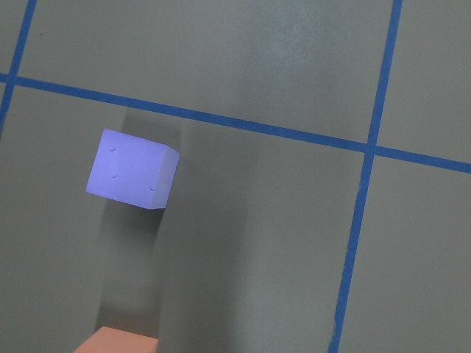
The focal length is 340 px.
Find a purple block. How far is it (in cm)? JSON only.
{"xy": [131, 168], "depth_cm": 30.8}
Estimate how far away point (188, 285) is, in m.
0.358
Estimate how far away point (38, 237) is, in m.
0.368
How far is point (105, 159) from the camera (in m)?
0.309
